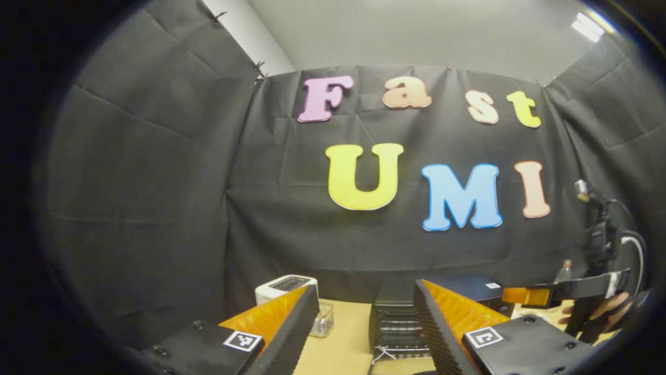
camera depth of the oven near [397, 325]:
18.1 inches.
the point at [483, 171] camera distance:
31.2 inches.
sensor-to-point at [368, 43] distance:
76.3 inches.
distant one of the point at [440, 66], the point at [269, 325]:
The point at [440, 66].
